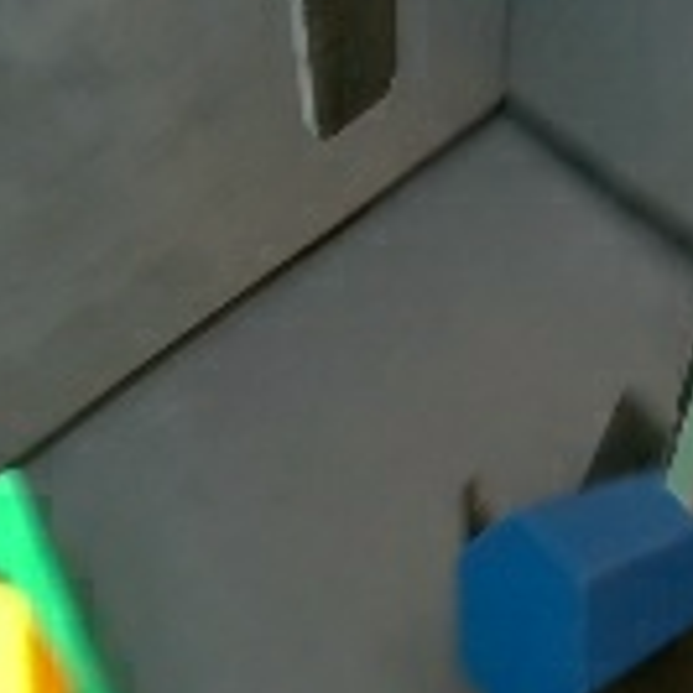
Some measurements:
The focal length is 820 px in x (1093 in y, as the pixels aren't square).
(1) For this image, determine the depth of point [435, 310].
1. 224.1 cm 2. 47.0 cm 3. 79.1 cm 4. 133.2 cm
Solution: 2
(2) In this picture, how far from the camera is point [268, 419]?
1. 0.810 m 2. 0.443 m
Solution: 2
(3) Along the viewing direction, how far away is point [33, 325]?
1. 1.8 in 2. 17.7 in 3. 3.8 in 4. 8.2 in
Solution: 2
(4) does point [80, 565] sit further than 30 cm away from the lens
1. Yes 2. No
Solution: 1
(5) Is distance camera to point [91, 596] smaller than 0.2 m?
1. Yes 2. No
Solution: 2
